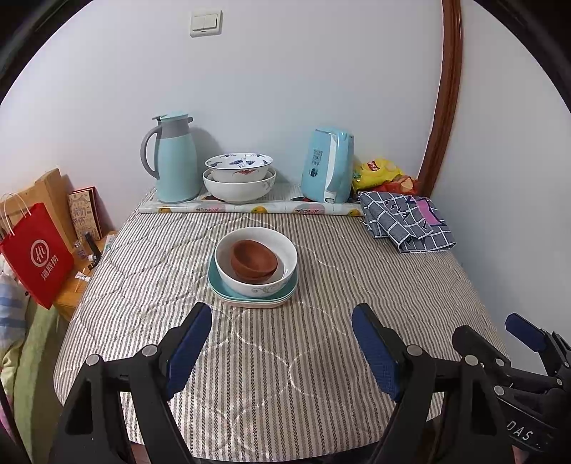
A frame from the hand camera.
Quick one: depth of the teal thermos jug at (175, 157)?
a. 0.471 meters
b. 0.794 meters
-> a
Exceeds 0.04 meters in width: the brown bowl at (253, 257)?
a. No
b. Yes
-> b
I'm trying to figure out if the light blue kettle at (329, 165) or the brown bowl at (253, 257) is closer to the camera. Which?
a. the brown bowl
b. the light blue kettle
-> a
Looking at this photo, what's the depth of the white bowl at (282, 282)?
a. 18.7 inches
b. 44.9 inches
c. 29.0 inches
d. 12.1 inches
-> d
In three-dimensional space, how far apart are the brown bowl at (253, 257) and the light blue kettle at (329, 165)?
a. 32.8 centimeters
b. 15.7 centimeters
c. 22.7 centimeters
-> a
